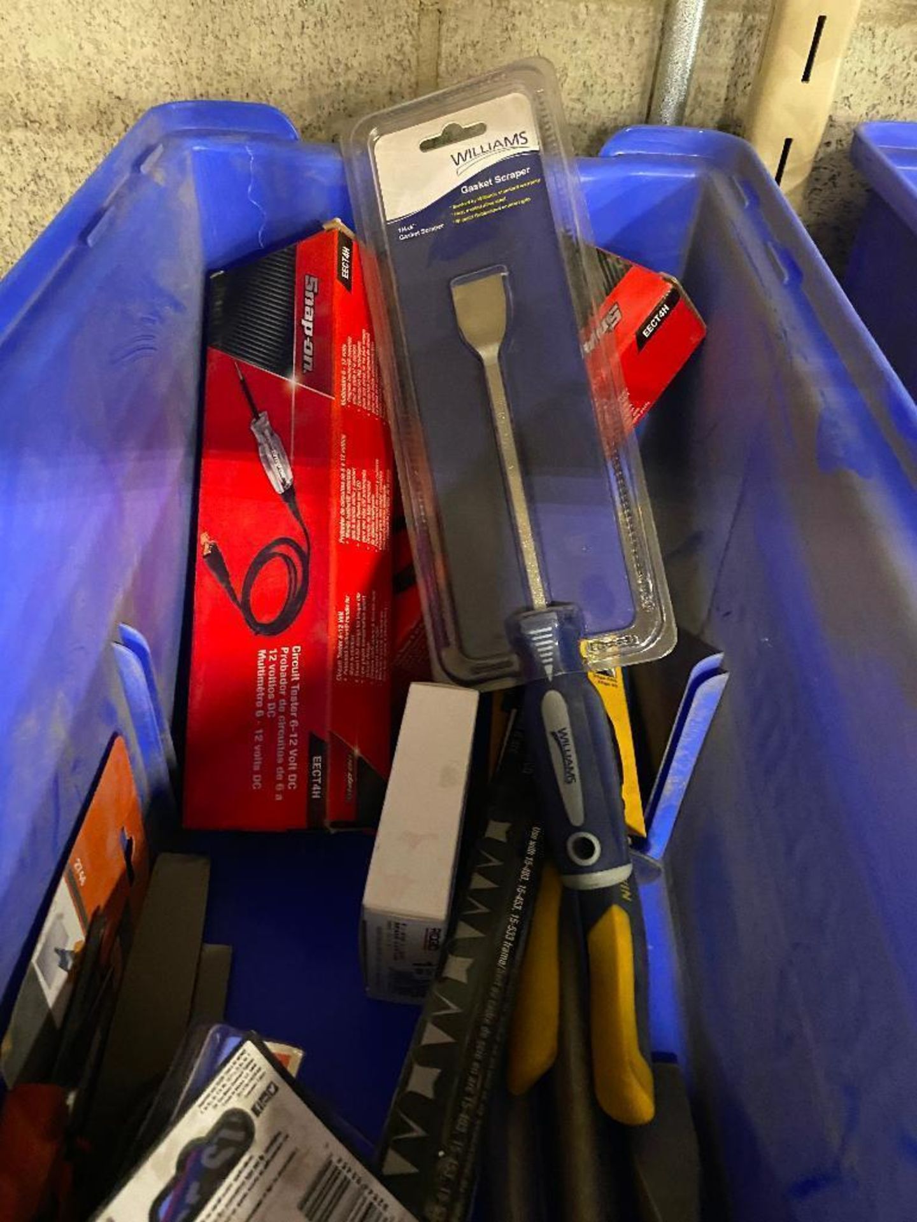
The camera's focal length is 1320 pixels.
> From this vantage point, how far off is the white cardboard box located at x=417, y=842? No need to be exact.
I'd say 455 mm.
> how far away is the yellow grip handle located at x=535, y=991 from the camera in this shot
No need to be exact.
Depth: 462 mm.
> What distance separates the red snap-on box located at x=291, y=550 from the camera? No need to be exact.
Estimated at 532 mm.
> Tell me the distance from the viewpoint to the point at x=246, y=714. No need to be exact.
Looks like 521 mm.
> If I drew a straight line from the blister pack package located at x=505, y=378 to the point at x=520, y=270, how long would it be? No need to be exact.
They're about 50 mm apart.
